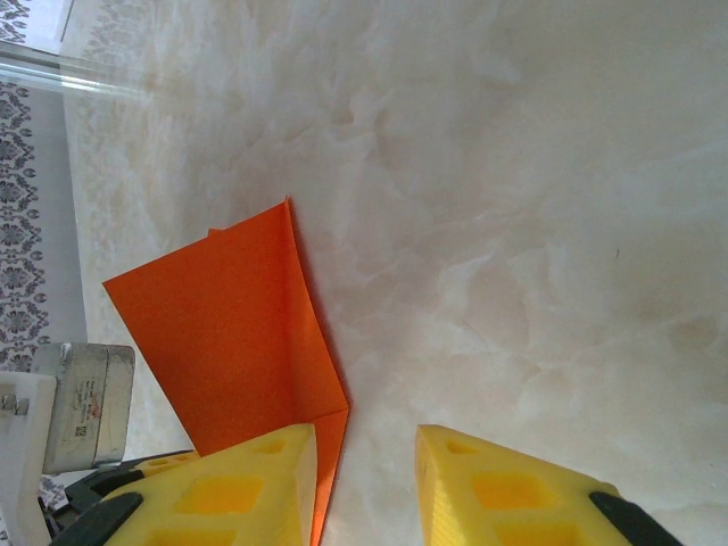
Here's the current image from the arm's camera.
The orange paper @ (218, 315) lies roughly 13.4 cm from the fingertips.
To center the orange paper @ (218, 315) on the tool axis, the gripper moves 6.7 cm left and 3.4 cm down.
